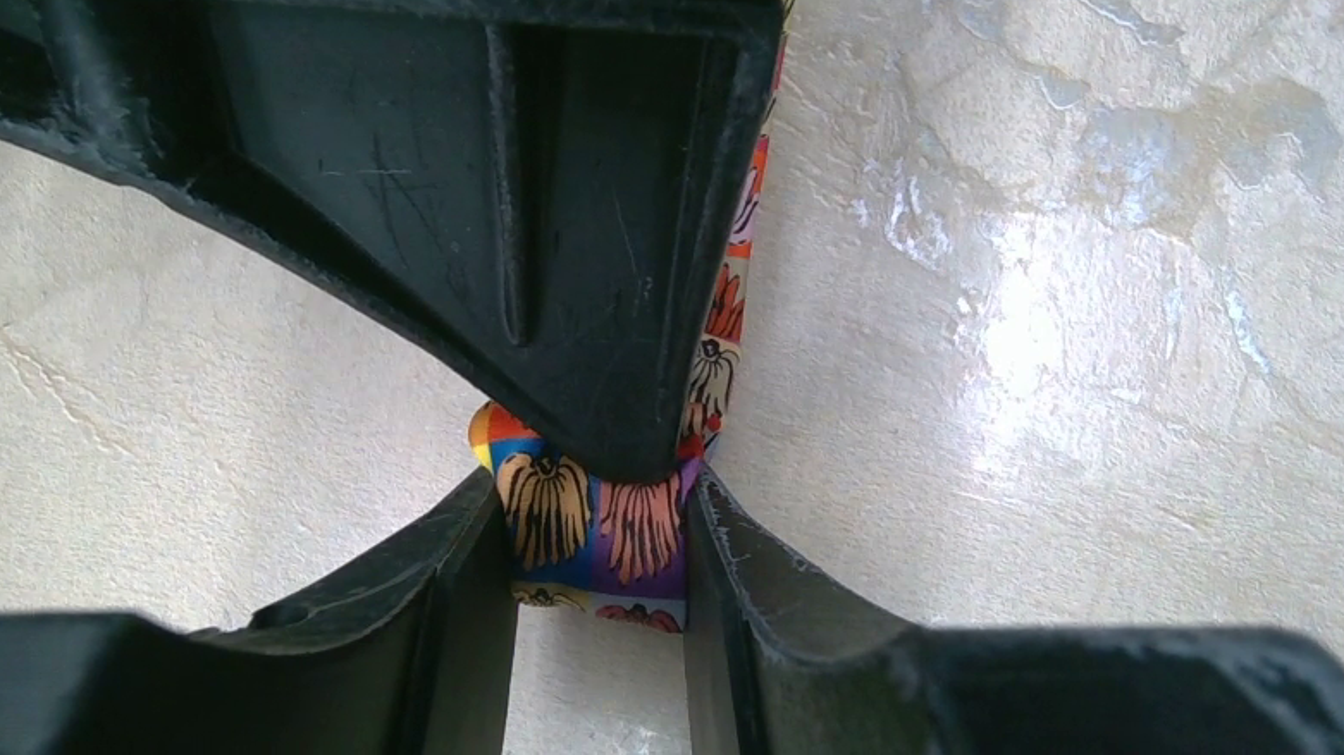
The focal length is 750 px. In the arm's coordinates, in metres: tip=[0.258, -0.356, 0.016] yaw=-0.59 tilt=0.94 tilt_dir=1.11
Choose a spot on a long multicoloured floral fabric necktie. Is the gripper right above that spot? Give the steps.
Long multicoloured floral fabric necktie: at (596, 530)
Where the gripper would land: (602, 467)
Gap right in the image ≈ 0.005 m
Gap up in the image ≈ -0.007 m
Image right, in the arm's axes = (cos(yaw), sin(yaw)) = (cos(-0.59), sin(-0.59)) = (0.831, -0.556)
Image up, in the arm's axes = (-sin(yaw), cos(yaw)) = (0.556, 0.831)
Move = gap right * image right + gap up * image up = 0.005 * (0.831, -0.556) + (-0.007) * (0.556, 0.831) = (0.000, -0.009) m
Goal = tip + move = (0.258, -0.356) + (0.000, -0.009) = (0.258, -0.365) m
Length of the move = sqrt(0.000^2 + (-0.009)^2) = 0.009 m
Lined up (within 0.02 m)? 0.009 < 0.02, so yes
